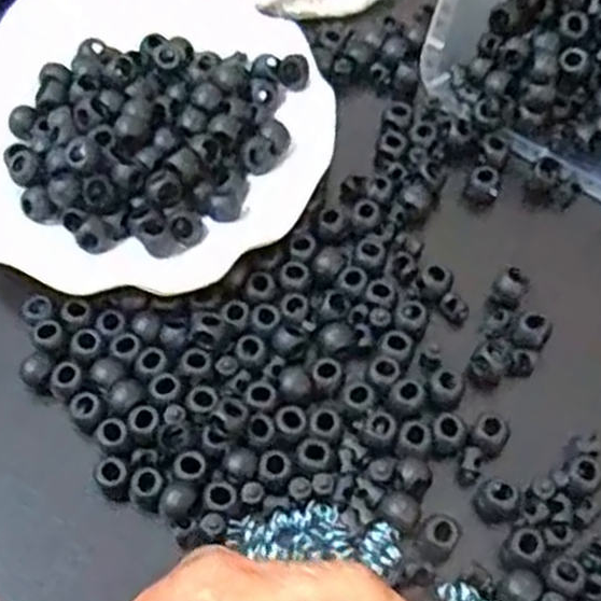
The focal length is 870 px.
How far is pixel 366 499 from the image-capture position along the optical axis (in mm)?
325

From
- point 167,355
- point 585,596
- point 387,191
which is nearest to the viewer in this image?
point 585,596

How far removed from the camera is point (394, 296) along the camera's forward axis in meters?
0.373

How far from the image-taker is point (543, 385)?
40.6 cm

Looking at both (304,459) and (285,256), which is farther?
(285,256)

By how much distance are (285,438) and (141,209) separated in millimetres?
122

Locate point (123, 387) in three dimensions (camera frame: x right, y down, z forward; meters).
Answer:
(-0.071, 0.035, 0.342)

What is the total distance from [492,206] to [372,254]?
7.0cm

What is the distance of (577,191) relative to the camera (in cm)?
41.2

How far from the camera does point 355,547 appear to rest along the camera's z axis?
0.316 m

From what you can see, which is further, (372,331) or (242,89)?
(242,89)

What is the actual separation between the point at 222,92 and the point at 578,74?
0.544 feet

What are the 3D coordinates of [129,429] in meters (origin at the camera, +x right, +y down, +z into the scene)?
(-0.067, 0.050, 0.332)

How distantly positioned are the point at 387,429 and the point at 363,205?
0.360ft

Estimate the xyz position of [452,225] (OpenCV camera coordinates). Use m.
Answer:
(0.071, -0.035, 0.417)

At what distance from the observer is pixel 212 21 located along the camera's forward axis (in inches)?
17.46

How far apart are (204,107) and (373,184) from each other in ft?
0.275

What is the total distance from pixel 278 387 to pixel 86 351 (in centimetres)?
8.0

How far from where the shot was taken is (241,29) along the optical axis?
1.443 feet

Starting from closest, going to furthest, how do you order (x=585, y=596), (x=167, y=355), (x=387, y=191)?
(x=585, y=596), (x=167, y=355), (x=387, y=191)

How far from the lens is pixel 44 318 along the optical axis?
357 mm

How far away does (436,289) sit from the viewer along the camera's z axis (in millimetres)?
379

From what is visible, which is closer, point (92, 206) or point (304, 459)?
point (304, 459)
